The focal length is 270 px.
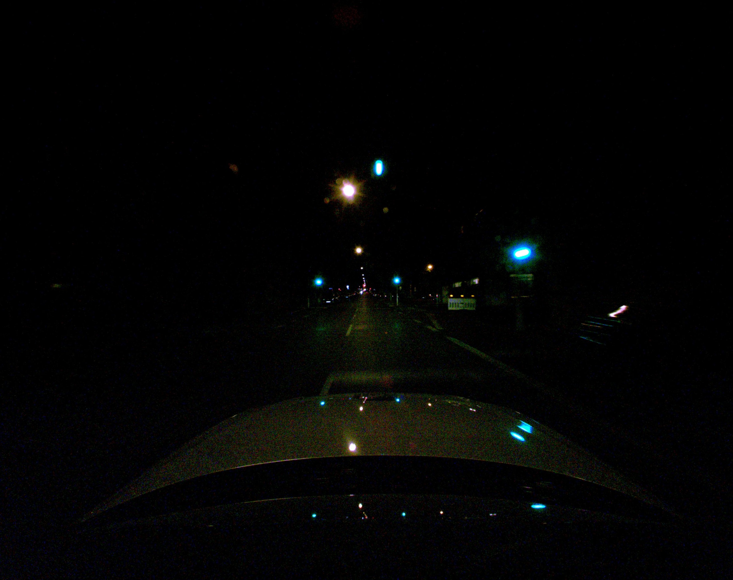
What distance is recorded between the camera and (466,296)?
27.2 meters

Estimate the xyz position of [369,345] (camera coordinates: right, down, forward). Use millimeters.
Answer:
(-60, 1615, 7799)

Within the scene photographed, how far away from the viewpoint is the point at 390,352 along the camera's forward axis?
694cm

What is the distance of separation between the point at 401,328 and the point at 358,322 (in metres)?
3.08

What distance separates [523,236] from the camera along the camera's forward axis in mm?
9251

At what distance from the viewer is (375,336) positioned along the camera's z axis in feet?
30.9

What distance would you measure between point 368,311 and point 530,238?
555 inches

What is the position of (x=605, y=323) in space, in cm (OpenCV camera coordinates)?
(267, 40, 313)

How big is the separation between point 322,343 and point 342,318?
8240mm

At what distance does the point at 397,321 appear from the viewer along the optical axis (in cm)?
1432

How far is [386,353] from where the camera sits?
6779 millimetres

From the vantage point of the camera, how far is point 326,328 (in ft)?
40.0

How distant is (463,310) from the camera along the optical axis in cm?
2089

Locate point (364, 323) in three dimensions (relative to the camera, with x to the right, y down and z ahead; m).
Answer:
(-0.35, 1.71, 13.63)

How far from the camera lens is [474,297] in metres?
25.1
